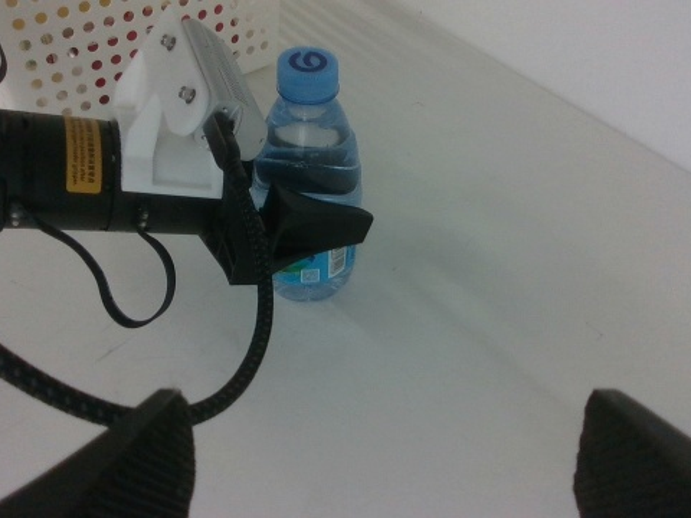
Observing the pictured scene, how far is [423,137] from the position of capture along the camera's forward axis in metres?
0.58

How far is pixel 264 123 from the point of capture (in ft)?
1.05

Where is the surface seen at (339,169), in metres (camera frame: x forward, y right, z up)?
(0.353, -0.004, 0.049)

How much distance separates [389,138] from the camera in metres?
0.57

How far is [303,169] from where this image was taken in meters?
0.34

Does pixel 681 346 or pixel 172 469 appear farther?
pixel 681 346

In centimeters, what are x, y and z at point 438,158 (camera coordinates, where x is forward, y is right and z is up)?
(56.1, 8.0, 8.6)

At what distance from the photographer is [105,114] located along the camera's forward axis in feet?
1.77

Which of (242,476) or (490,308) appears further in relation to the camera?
(490,308)

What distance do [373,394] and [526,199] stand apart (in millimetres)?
227

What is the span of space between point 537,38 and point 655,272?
26.2 centimetres

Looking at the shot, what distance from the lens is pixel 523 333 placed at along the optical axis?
439 mm

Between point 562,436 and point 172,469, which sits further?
point 562,436

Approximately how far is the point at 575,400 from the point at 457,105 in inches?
12.47

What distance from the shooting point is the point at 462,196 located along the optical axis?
0.53 meters

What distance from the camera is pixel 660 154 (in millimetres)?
579

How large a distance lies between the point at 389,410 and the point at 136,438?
31.1cm
